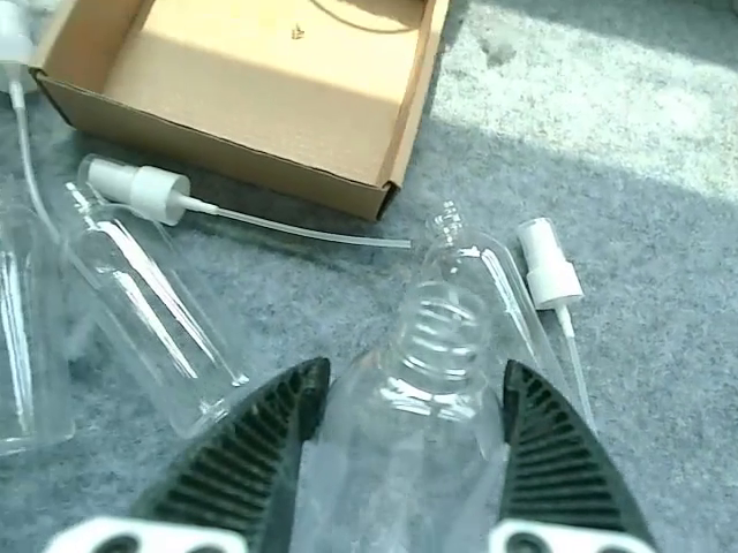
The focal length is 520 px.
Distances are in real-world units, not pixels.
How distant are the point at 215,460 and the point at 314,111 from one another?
21.2 centimetres

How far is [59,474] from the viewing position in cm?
20.3

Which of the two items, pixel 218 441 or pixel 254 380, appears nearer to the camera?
pixel 218 441

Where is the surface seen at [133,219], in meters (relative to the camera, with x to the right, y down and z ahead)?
(-0.113, -0.026, 0.237)

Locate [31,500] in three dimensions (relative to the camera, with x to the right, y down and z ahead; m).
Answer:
(-0.135, 0.086, 0.199)

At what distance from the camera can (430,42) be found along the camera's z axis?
24.3 cm

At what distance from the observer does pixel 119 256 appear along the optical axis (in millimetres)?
231

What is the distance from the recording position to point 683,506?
0.794ft

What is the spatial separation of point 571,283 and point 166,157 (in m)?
0.199

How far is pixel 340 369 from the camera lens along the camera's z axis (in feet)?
0.764

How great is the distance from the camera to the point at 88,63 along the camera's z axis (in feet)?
0.763

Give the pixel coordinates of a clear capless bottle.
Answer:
(424, 346)

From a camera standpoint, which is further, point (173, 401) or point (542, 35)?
point (542, 35)

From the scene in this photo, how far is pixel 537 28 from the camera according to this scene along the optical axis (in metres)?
0.312

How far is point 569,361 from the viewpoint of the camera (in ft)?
0.829

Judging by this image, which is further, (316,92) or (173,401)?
(316,92)

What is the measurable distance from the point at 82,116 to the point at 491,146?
0.198m

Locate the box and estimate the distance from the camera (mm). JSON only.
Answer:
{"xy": [264, 81], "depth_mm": 267}

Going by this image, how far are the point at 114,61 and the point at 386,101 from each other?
135 millimetres
